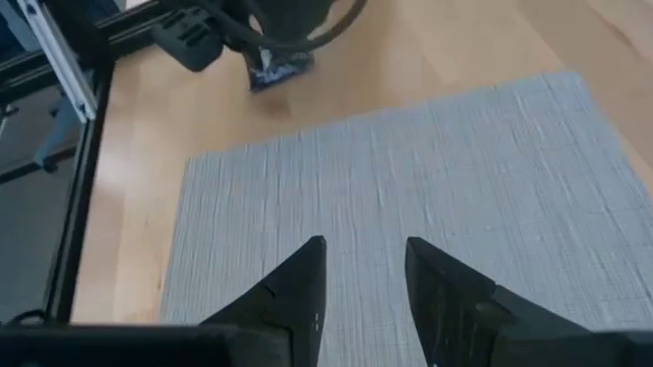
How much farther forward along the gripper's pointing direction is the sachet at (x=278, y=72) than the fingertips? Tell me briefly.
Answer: Roughly 310 mm ahead of the tips.
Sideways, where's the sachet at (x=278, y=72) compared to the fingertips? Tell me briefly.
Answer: 69 mm to the left, approximately.
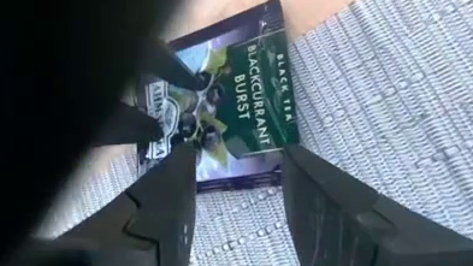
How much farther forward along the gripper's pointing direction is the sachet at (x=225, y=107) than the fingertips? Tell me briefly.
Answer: Roughly 43 mm ahead of the tips.
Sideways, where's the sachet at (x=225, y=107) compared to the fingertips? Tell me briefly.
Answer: 4 mm to the left, approximately.
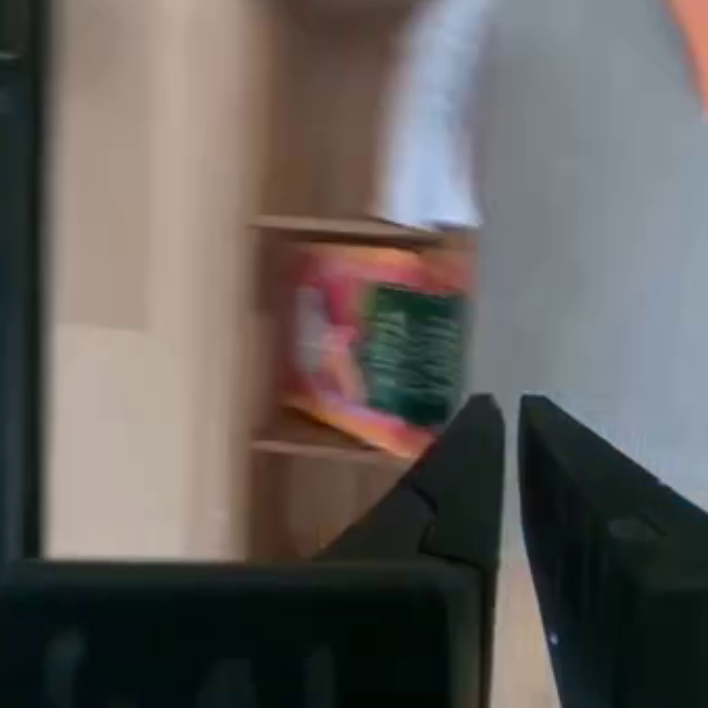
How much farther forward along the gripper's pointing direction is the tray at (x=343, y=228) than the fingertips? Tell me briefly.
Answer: Roughly 128 mm ahead of the tips.
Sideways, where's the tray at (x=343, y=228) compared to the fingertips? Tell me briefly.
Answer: 44 mm to the left, approximately.
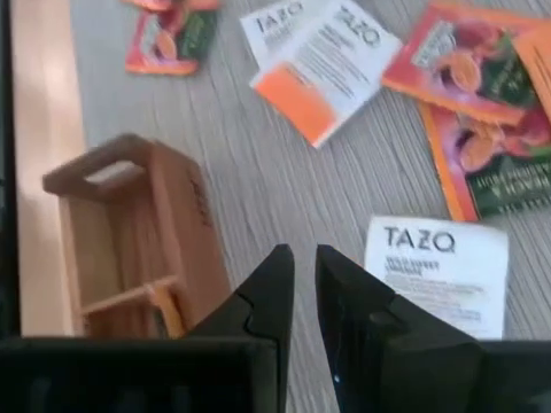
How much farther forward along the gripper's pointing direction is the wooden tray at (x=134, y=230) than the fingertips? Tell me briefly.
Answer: Roughly 140 mm ahead of the tips.
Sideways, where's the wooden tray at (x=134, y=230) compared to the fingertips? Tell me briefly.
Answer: 105 mm to the left, approximately.
